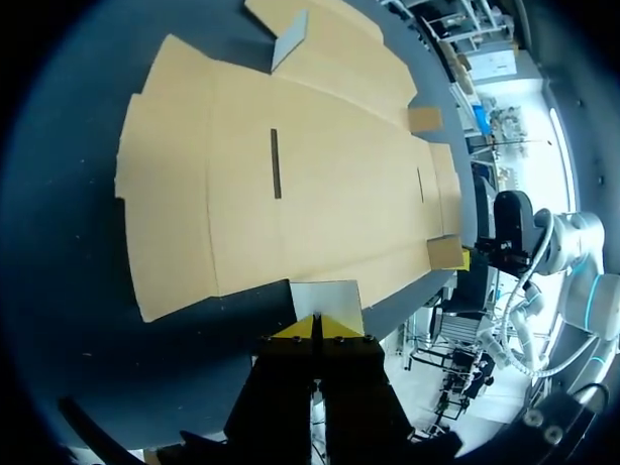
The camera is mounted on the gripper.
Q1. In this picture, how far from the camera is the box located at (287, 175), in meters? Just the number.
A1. 0.125

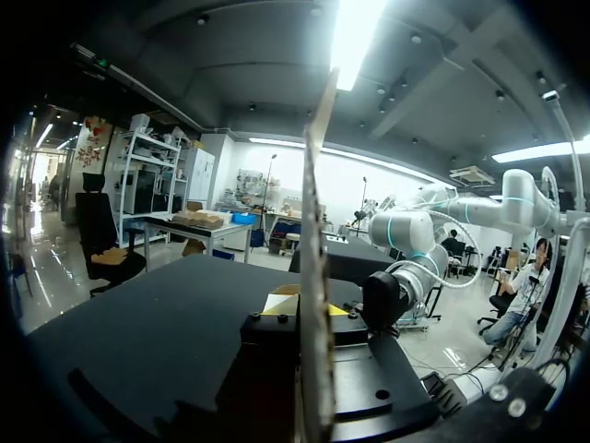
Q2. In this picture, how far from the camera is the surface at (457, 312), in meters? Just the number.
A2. 1.933

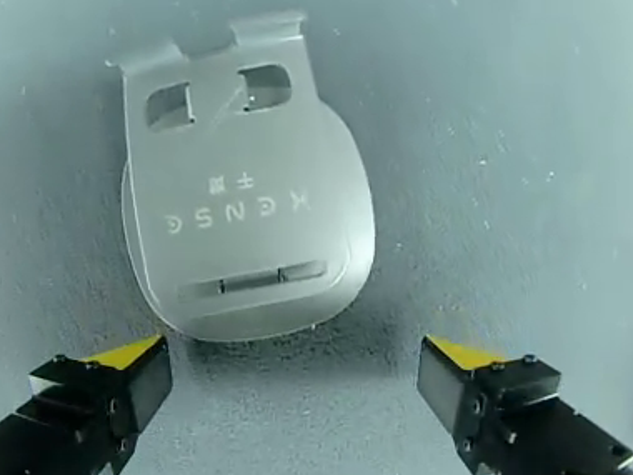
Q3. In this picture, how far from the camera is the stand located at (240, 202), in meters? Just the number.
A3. 0.095

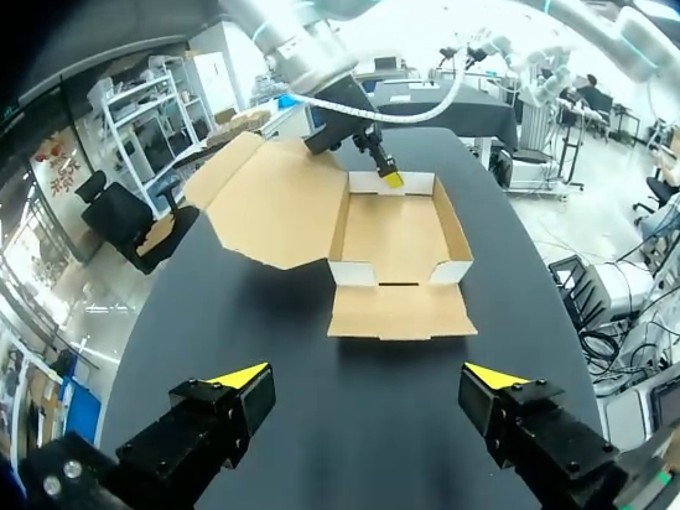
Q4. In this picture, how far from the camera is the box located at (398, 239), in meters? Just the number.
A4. 0.341

